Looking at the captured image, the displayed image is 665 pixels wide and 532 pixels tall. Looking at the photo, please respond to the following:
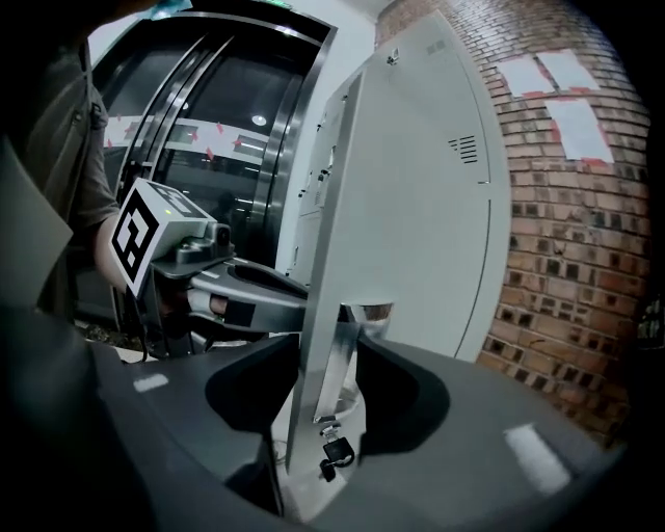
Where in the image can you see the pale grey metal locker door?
(416, 188)

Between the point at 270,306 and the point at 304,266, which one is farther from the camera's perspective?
the point at 304,266

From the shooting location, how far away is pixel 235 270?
0.134 metres

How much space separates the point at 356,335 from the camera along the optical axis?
0.087 meters

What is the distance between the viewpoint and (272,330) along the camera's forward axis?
0.106m

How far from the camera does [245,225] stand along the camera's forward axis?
953 millimetres

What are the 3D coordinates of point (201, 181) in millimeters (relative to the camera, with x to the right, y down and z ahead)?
(-846, -523, 766)

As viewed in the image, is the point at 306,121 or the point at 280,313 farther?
the point at 306,121

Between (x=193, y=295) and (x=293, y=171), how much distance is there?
0.977 meters

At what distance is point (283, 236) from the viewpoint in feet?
2.995

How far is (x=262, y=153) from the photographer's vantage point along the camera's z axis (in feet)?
2.997

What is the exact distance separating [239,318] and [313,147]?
3.581 ft

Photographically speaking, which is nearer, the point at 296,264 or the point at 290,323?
the point at 290,323

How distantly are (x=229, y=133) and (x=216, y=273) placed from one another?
1.270 metres

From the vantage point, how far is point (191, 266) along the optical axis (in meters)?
0.094

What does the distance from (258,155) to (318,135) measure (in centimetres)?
44.0

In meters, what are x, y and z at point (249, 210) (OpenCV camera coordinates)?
(-0.554, -0.349, 0.952)

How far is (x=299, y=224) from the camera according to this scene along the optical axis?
88.4cm
